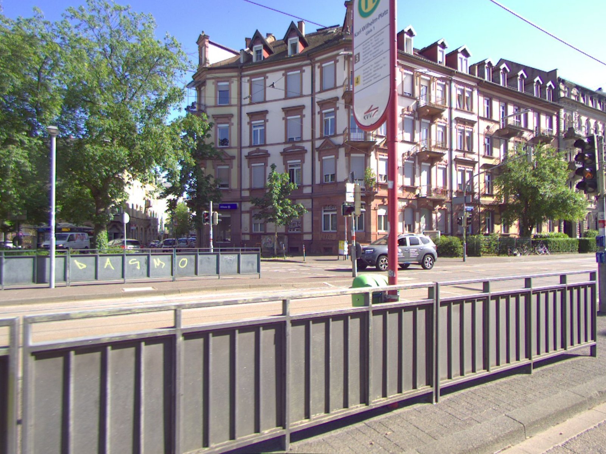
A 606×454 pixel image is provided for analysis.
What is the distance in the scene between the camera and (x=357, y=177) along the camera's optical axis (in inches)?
1097

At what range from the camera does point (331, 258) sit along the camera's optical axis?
976 inches

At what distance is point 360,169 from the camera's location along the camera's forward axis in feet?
95.5

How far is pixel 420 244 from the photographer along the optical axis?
18.0 meters

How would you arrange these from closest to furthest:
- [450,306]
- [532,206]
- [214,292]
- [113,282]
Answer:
[450,306], [214,292], [113,282], [532,206]

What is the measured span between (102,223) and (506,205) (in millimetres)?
33568

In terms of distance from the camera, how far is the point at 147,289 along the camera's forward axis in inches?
364

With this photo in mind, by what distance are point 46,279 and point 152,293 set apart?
9.95 ft

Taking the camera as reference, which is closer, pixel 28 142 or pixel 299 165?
pixel 28 142

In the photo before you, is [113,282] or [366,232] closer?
[113,282]

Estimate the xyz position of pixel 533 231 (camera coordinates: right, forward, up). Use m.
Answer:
(24.90, 41.38, -0.47)

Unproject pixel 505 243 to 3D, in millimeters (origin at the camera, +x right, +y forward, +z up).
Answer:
(16297, 30794, -1293)

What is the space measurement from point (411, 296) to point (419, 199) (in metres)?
23.5

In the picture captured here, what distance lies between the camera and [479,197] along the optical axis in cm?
3667

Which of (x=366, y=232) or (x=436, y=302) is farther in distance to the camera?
(x=366, y=232)

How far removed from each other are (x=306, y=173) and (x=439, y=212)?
502 inches

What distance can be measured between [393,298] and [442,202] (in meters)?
27.2

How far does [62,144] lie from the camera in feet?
54.4

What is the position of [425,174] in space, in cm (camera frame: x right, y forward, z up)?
(1060, 3291, 439)

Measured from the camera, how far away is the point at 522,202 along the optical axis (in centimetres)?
3379

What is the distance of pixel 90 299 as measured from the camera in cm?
846

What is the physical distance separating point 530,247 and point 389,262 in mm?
36853

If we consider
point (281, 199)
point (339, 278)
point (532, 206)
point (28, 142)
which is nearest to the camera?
point (339, 278)
